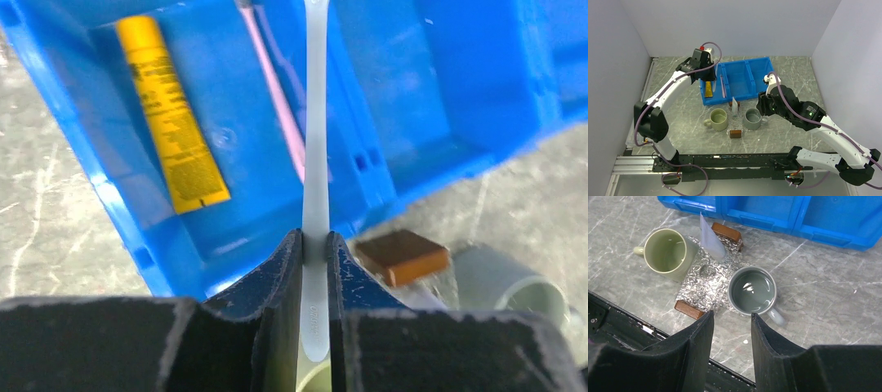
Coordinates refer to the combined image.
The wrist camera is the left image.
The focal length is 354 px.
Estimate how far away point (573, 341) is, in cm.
47.8
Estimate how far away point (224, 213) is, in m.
0.313
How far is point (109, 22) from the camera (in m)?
0.267
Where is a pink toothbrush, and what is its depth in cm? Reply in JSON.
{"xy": [279, 106], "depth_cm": 30.8}
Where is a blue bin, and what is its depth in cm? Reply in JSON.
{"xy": [429, 90], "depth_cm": 35.7}
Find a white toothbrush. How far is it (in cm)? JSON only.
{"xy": [315, 123], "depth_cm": 12.4}
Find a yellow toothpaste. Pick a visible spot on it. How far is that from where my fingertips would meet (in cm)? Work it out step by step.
Where the fingertips would meet: at (317, 239), depth ≈ 14.9 cm
Yellow toothpaste: at (172, 138), depth ≈ 27.4 cm
Forward = object depth - fingertip depth = 27.4 - 14.9 = 12.5 cm
Right of the fingertips ≈ -11.9 cm
Down from the fingertips ≈ -6.4 cm
Straight-line distance = sqrt(forward^2 + right^2 + down^2) = sqrt(12.5^2 + (-11.9)^2 + (-6.4)^2) = 18.4 cm
